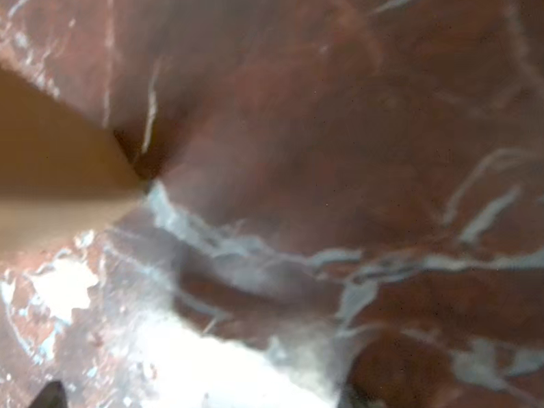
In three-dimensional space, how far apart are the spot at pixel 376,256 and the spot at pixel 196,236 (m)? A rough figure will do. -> Somewhere around 0.04 m.
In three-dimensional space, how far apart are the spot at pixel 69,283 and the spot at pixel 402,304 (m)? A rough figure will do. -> Somewhere around 0.08 m.
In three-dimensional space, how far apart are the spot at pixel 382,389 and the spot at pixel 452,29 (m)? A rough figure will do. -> Somewhere around 0.07 m.
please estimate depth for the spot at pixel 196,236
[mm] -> About 107 mm from the camera.
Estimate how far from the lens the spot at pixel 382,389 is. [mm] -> The spot at pixel 382,389 sits about 103 mm away.
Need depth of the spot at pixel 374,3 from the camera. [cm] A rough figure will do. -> Looks like 8 cm.
